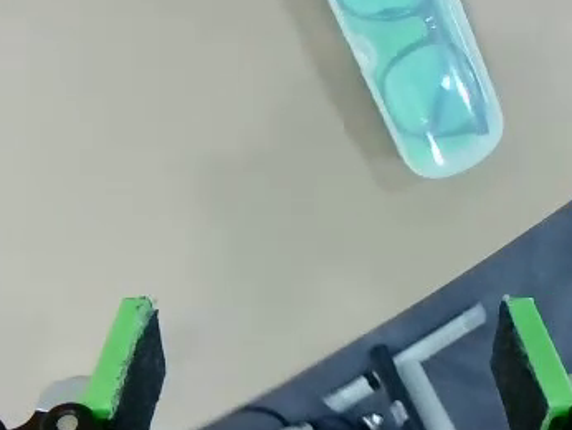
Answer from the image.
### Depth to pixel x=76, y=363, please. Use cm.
approx. 36.4 centimetres

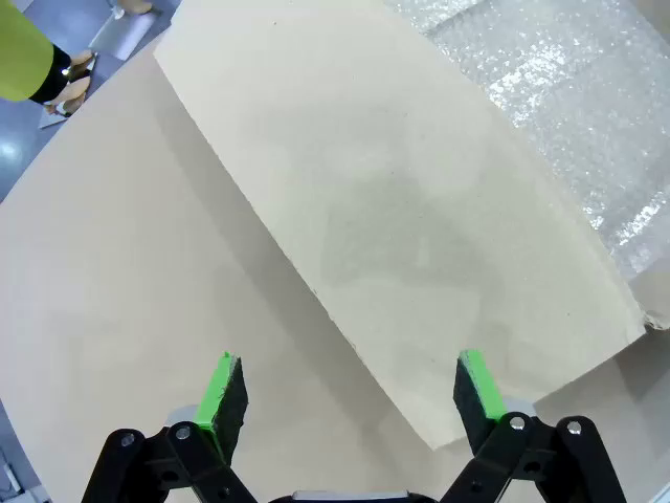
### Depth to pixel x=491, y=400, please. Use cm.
approx. 10.1 centimetres

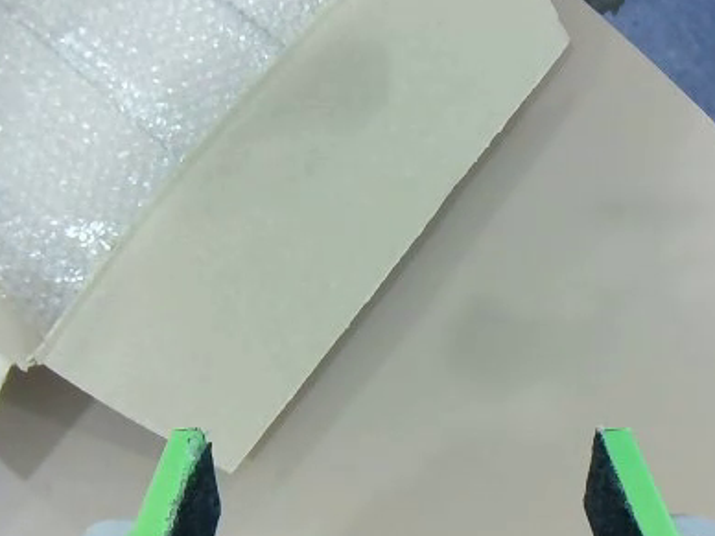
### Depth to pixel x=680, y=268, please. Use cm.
approx. 41.6 centimetres

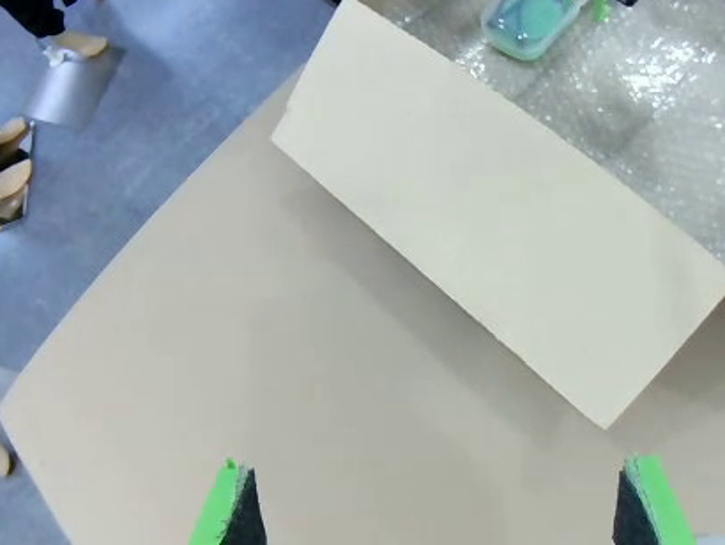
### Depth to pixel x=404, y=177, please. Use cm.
approx. 44.0 centimetres

